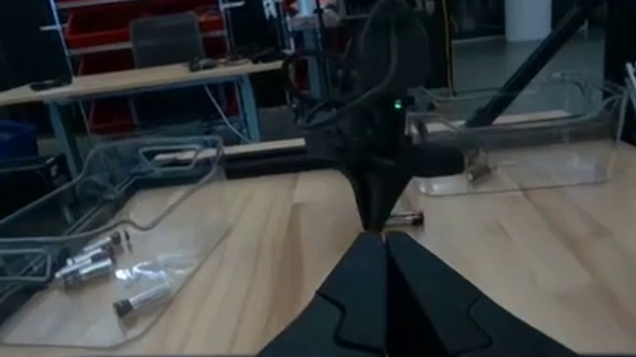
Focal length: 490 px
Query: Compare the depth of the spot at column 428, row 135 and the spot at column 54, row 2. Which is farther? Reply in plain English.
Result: That's the spot at column 54, row 2.
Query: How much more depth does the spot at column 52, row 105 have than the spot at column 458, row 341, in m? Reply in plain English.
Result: The spot at column 52, row 105 is farther by 3.00 meters.
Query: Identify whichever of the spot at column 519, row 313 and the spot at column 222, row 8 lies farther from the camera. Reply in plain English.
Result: That's the spot at column 222, row 8.
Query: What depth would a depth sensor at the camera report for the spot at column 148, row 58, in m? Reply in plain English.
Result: Around 3.39 meters.
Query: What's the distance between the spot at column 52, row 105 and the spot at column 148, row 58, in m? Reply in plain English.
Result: Looks like 0.68 meters.
